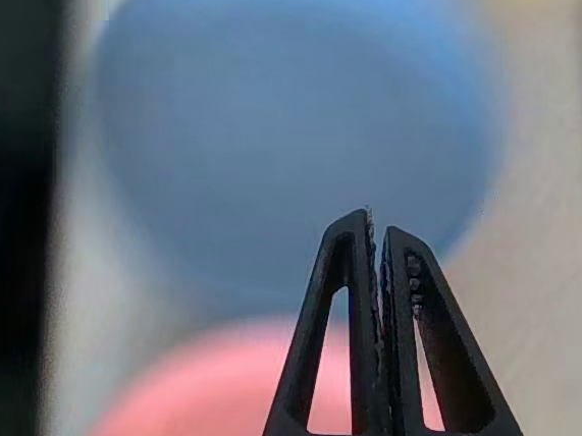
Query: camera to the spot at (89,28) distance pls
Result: Its depth is about 34.3 centimetres.
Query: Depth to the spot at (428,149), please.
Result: It's roughly 34.7 centimetres from the lens.
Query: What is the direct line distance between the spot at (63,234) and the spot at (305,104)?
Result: That's roughly 13.7 centimetres.
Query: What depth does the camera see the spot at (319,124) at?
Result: About 34.7 centimetres.
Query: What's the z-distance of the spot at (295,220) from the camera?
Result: Approximately 33.1 centimetres.
